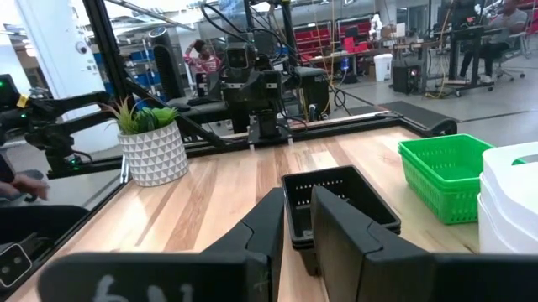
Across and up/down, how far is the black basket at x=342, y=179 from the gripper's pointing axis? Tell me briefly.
Go 0.100 m right and 0.133 m down.
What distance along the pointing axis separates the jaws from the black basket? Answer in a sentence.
For the fingertips to be even with the black basket, the arm must advance 0.283 m.
